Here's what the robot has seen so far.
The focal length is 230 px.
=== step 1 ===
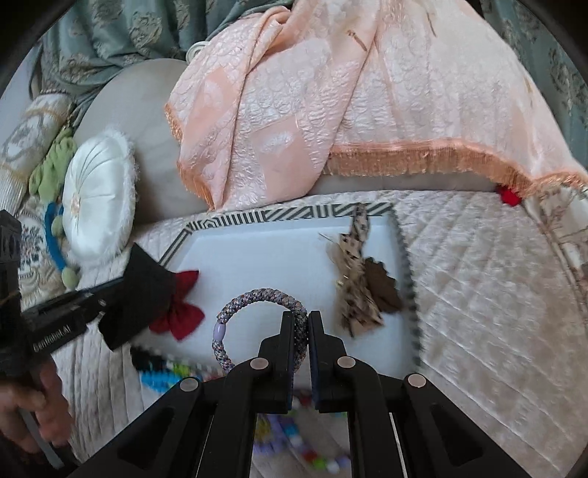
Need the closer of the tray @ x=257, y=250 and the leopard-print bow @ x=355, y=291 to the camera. leopard-print bow
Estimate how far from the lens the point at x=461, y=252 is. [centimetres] 22.7
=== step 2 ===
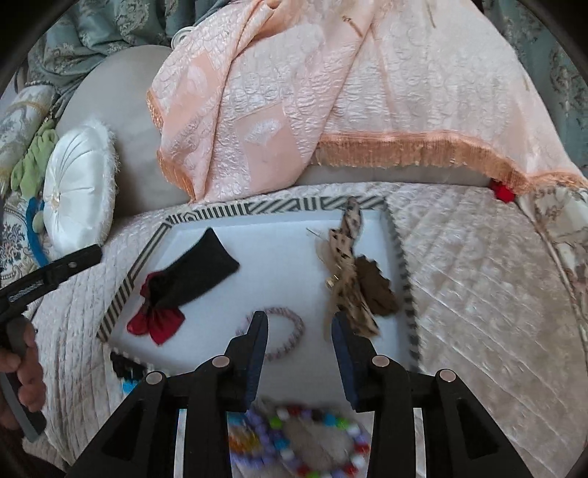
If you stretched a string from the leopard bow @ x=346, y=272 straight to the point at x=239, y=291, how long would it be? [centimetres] 11.6
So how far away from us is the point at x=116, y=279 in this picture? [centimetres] 30.9
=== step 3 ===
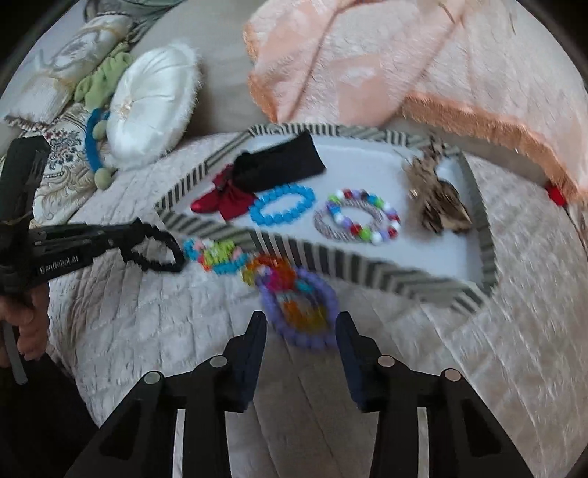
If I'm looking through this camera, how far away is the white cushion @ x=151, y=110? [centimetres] 36.0
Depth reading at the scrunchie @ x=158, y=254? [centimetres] 22.1
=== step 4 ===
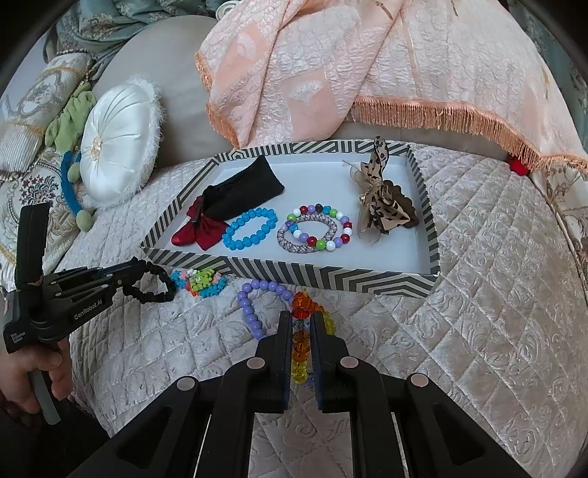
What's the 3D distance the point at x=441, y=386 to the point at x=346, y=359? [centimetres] 11.4
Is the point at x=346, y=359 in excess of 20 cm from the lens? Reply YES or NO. NO
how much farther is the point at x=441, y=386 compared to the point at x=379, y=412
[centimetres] 7.2
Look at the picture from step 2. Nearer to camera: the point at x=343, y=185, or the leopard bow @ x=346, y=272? leopard bow @ x=346, y=272
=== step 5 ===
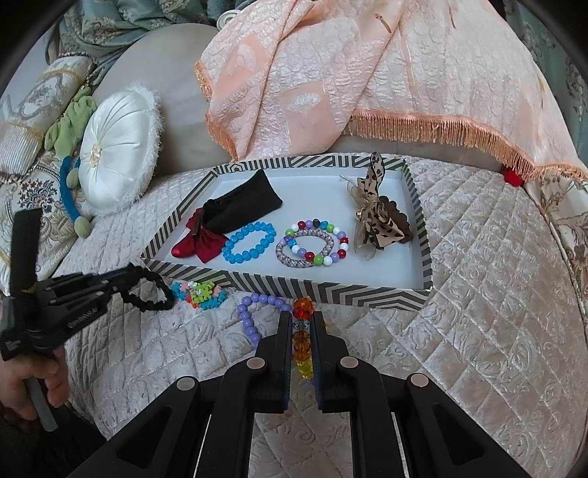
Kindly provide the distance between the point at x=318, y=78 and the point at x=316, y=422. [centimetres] 47.3
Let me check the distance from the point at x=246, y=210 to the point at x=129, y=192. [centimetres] 40.3
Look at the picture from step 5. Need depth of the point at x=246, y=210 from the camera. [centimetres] 27.3
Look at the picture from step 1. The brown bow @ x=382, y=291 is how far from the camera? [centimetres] 19.1
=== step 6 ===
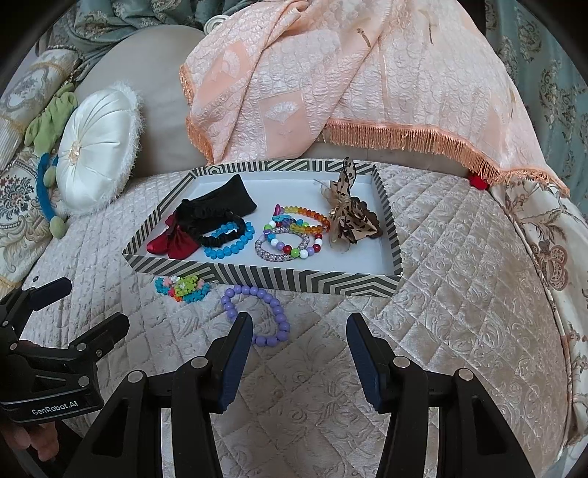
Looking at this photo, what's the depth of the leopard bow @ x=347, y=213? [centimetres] 23.8
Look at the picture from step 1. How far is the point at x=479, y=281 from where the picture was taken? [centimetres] 19.3
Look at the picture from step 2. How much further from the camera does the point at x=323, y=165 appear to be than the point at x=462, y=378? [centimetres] 20.6
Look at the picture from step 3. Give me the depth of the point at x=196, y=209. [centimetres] 24.0
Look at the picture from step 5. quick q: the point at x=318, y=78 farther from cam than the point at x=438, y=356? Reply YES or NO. YES
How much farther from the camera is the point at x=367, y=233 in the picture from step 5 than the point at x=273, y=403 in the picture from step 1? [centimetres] 13.8
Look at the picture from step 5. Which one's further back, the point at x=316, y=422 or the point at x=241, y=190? point at x=241, y=190
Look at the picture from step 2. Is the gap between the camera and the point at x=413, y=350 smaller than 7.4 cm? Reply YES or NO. NO
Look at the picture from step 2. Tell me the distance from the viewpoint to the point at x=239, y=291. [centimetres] 23.7
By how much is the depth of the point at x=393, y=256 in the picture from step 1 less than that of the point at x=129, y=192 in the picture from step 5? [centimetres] 18.9
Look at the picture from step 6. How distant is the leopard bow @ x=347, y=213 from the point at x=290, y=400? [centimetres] 19.1
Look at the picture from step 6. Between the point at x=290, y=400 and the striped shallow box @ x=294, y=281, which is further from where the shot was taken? striped shallow box @ x=294, y=281
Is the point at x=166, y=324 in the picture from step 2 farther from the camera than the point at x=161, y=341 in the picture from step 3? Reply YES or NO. YES
